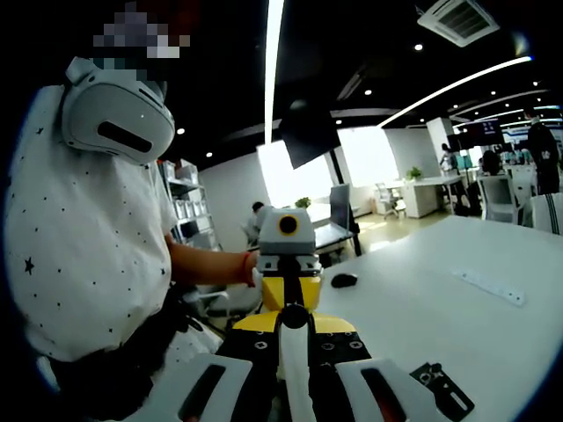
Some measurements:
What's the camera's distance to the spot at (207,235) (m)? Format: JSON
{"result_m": 2.88}

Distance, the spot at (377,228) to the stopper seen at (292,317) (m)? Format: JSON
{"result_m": 3.96}

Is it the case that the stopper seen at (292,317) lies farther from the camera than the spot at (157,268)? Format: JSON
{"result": false}

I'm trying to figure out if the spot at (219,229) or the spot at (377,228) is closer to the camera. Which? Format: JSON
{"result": "spot at (377,228)"}

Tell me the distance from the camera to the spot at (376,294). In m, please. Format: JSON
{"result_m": 0.53}

